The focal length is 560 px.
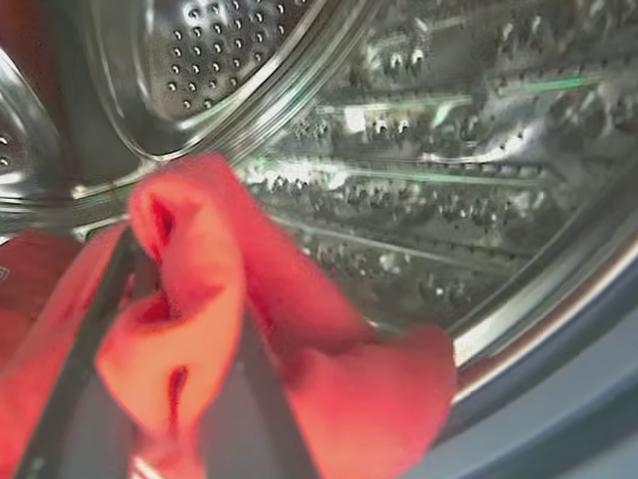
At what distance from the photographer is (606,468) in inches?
6.92

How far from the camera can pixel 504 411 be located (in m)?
0.20

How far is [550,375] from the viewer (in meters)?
0.19

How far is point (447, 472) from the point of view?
0.20 metres

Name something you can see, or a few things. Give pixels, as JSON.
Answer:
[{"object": "jersey", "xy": [329, 377]}, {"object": "steel drum", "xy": [475, 40]}]
